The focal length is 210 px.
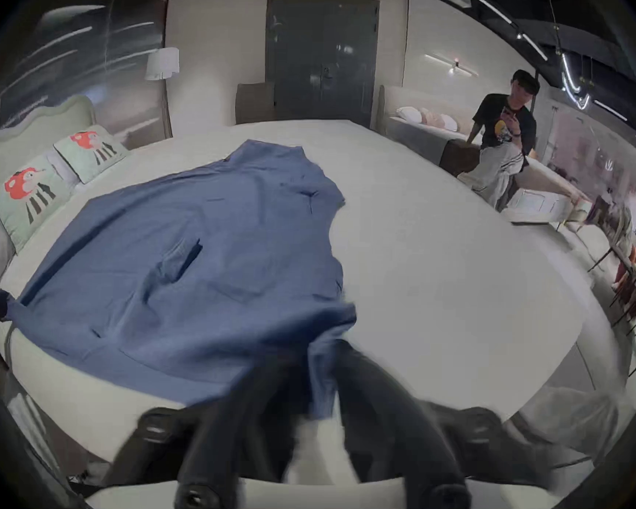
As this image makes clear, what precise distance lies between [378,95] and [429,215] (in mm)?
2969

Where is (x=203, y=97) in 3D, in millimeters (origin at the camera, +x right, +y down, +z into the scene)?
(-1467, -1972, 1883)

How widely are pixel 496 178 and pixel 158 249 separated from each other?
1.427m

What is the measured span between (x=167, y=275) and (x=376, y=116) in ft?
10.425

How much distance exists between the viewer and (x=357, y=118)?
2.491 meters

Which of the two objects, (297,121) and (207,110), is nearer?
(297,121)

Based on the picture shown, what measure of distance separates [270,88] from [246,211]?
1.923m

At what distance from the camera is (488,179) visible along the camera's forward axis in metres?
0.860

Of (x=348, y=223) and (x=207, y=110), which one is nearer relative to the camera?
(x=348, y=223)

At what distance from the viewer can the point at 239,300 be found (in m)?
0.155

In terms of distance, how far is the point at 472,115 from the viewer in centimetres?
225.5

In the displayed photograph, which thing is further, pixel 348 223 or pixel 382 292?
pixel 348 223

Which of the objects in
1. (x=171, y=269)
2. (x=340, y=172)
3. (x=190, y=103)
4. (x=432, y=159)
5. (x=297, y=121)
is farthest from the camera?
(x=190, y=103)

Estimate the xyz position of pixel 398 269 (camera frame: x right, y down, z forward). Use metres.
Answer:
(0.082, 0.016, 0.204)

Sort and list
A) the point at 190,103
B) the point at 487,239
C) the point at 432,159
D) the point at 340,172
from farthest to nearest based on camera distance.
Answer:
1. the point at 190,103
2. the point at 432,159
3. the point at 340,172
4. the point at 487,239

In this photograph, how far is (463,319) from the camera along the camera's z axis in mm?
160

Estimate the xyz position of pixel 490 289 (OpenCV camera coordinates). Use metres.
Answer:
(0.200, 0.042, 0.186)

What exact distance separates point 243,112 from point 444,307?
210.5 cm

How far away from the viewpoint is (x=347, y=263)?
0.205 meters

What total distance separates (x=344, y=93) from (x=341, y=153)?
256.8cm

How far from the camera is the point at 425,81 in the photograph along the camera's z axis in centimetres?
207.6

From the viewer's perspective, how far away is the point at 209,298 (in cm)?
15.3

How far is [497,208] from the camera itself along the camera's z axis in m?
0.992
